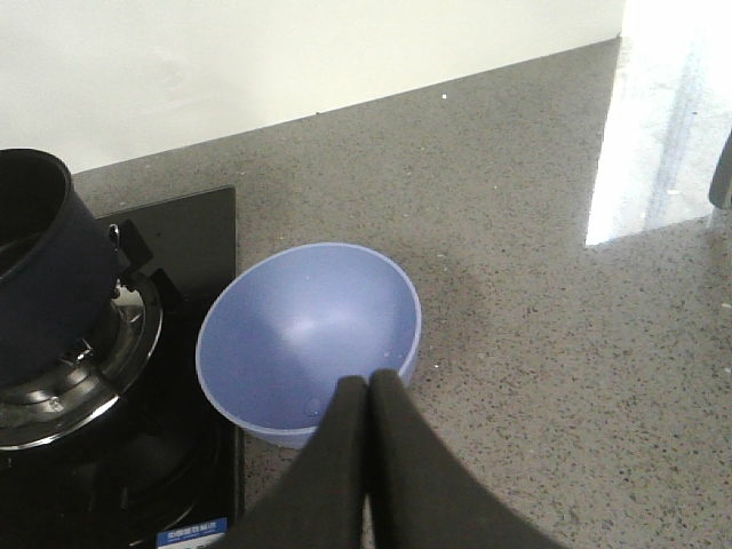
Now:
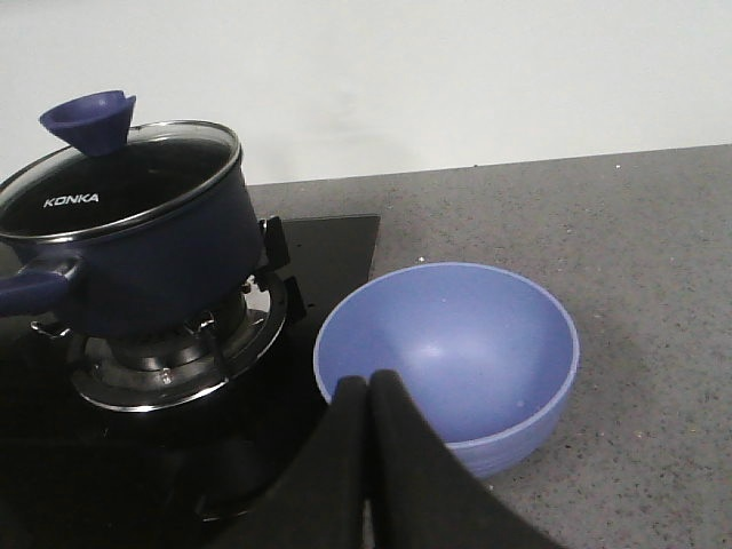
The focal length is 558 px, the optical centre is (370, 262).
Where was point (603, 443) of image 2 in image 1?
[455, 370]
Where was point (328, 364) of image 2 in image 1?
[213, 369]
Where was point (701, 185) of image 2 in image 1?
[514, 107]
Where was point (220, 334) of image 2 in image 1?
[99, 357]
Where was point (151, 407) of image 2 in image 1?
[51, 438]
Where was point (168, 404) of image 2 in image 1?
[67, 431]
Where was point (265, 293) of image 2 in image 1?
[135, 293]
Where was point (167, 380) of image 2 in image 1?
[59, 407]
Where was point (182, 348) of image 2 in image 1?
[65, 375]
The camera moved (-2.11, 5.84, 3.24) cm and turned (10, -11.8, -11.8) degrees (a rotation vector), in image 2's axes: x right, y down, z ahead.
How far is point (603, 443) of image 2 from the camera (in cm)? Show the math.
Match in image 1: (455, 370)
Lens distortion: small
Without the rotation = (455, 370) rotated by (-10, 11.8, 11.8) degrees = (548, 514)
Disparity in y = 514 - 443 = 71 px
Pixels from centre = 514 - 262 = 252 px
Depth = (focal length * move down - pixels from centre * move ahead) / disparity = (558 * 5.84 - 252 * 3.24) / 71 = (3258.72 - 816.48) / 71 = 2442.24 / 71 = 34.4 cm
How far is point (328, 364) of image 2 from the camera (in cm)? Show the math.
Match in image 1: (213, 369)
Lens distortion: small
Without the rotation = (213, 369) rotated by (-10, 11.8, 11.8) degrees = (299, 444)
Disparity in y = 444 - 364 = 80 px
Pixels from centre = 444 - 262 = 182 px
Depth = (focal length * move down - pixels from centre * move ahead) / disparity = (558 * 5.84 - 182 * 3.24) / 80 = (3258.72 - 589.68) / 80 = 2669.04 / 80 = 33.4 cm
